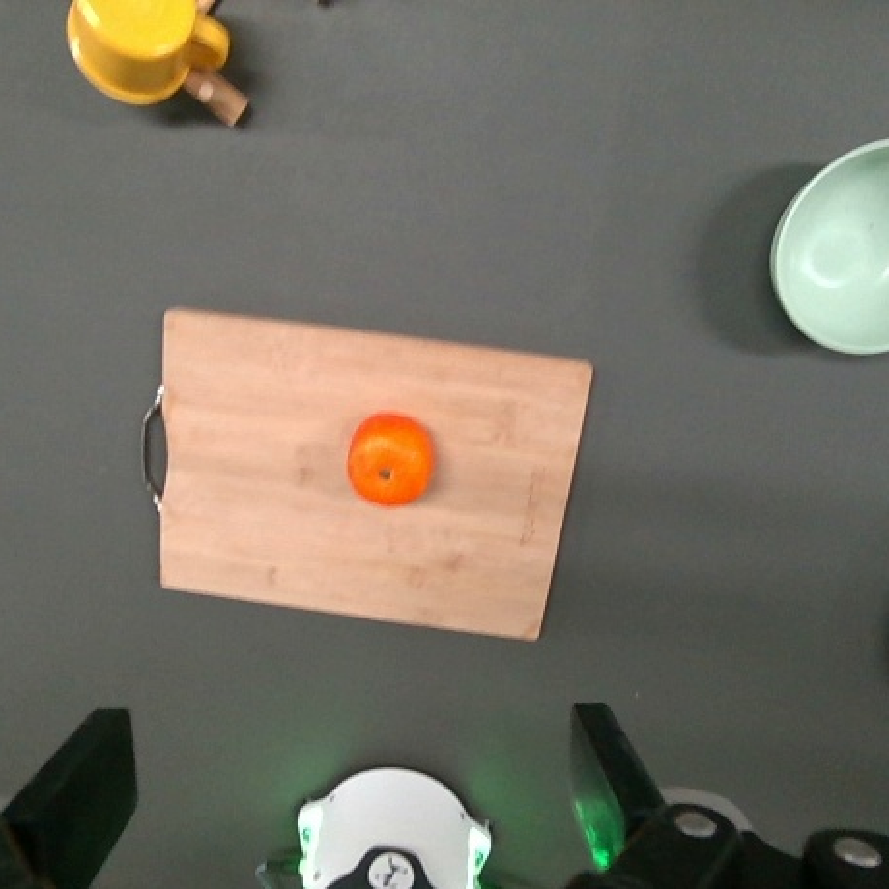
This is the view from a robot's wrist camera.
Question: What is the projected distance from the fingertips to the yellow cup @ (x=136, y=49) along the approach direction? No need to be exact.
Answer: 12 in.

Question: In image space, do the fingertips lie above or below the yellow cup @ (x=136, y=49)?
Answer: Below.

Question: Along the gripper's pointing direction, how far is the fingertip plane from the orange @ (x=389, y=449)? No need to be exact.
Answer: 15 in.

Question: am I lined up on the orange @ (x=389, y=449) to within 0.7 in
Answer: No.

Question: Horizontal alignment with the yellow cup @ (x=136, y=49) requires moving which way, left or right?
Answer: Left.

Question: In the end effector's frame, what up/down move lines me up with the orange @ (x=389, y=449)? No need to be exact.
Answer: 2 in up.

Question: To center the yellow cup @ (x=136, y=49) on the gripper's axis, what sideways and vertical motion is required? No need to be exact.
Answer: 6 in to the left, 11 in up.

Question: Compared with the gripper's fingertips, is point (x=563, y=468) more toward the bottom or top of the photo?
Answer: Top.

